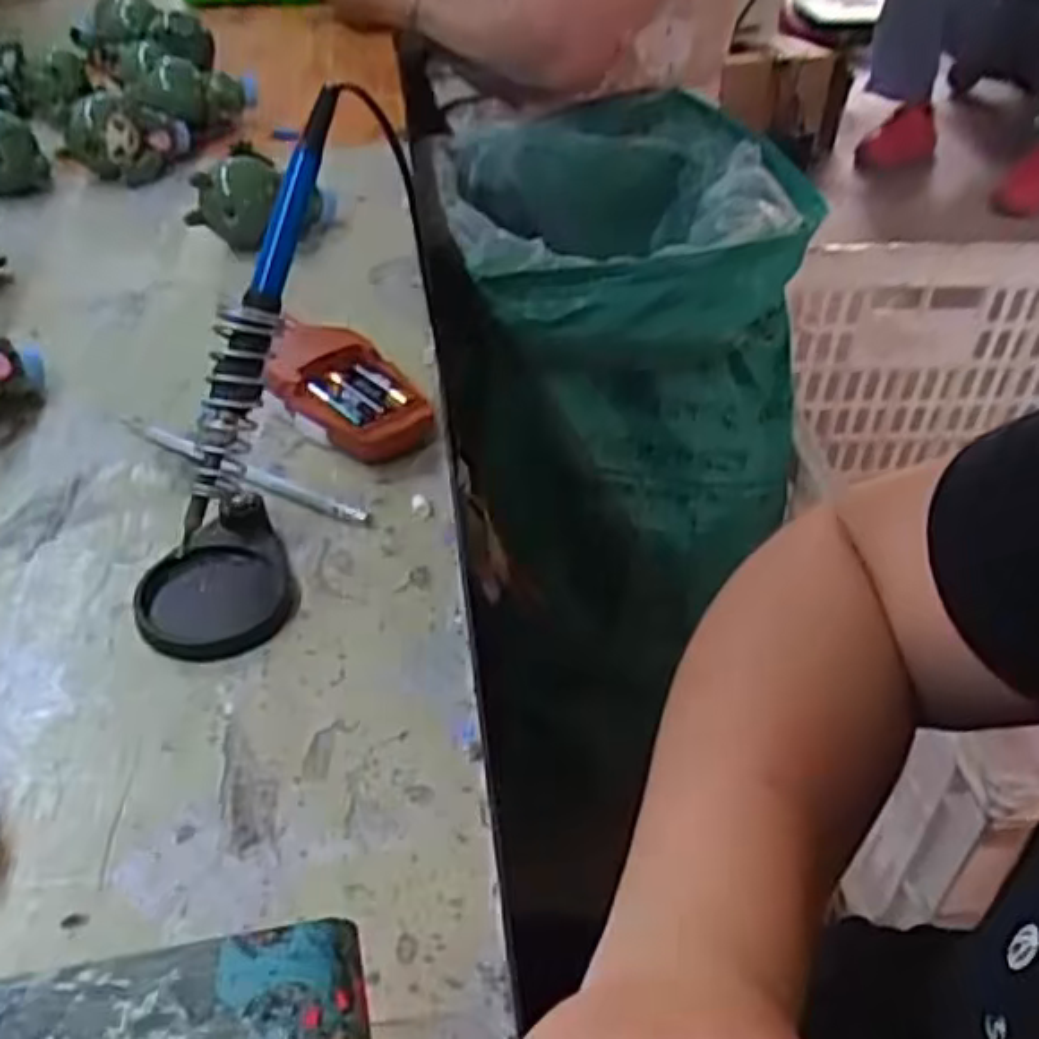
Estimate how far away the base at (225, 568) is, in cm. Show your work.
Edges: (151, 648), (278, 533)
Physical size parallel to the image plane ≈ 7.8 cm
Size in pixels = sqrt((278 - 151)^2 + (648 - 533)^2) = 171 px
Focal length ≈ 1050 px
Depth = focal length * physical size / size in pixels = 1050 * 7.8 / 171 = 47.9 cm
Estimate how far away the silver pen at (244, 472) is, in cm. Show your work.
Edges: (125, 425), (370, 526)
Physical size parallel to the image plane ≈ 13.8 cm
Size in pixels = sqrt((370 - 125)^2 + (526 - 425)^2) = 265 px
Depth = focal length * physical size / size in pixels = 1050 * 13.8 / 265 = 54.7 cm
